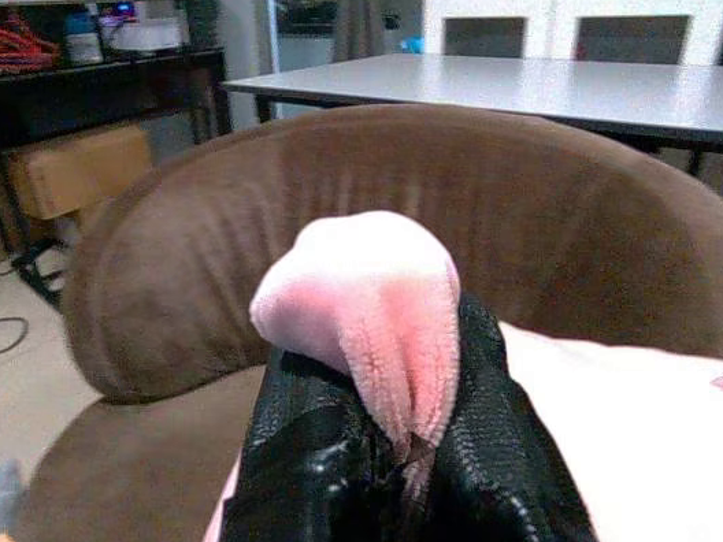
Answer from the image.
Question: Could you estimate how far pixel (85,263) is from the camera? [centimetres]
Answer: I'd estimate 71.9 centimetres.

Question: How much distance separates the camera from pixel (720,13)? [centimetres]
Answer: Depth: 117.1 centimetres.

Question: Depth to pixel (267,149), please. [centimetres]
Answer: I'd estimate 83.4 centimetres.

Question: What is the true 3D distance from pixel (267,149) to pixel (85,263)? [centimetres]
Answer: approx 30.3 centimetres

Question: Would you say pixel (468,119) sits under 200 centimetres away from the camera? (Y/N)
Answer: Y.

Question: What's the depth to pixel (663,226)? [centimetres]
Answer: It's about 58.8 centimetres away.

